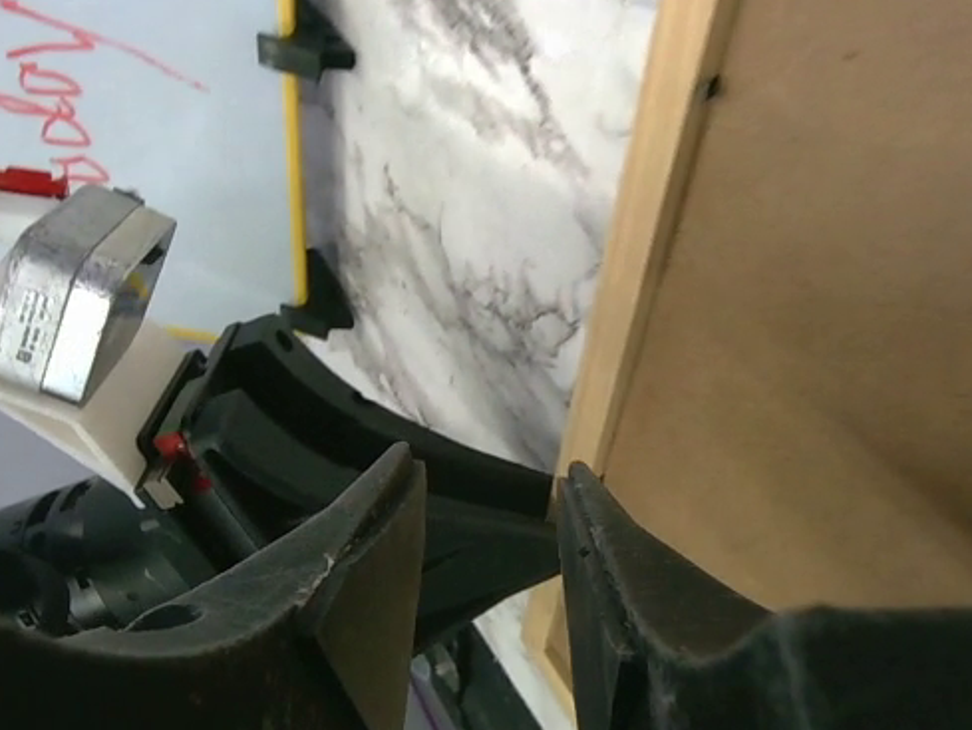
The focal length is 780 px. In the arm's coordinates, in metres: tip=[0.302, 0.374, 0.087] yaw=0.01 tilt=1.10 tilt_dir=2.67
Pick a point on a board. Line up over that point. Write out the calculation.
Board: pixel (64, 34)
Where the gripper would land: (746, 392)
Gap right in the picture: about -0.318 m
Gap up in the picture: about 0.074 m
Picture right, in the arm's axes = (cos(yaw), sin(yaw)) = (cos(0.01), sin(0.01)) = (1.000, 0.010)
Picture up, in the arm's axes = (-sin(yaw), cos(yaw)) = (-0.010, 1.000)
Move = gap right * picture right + gap up * picture up = -0.318 * (1.000, 0.010) + 0.074 * (-0.010, 1.000) = (-0.319, 0.071) m
Goal = tip + move = (0.302, 0.374) + (-0.319, 0.071) = (-0.017, 0.445) m
Length of the move = sqrt((-0.319)^2 + 0.071^2) = 0.327 m
Lined up before moving (within 0.02 m)? 0.327 >= 0.02, so no
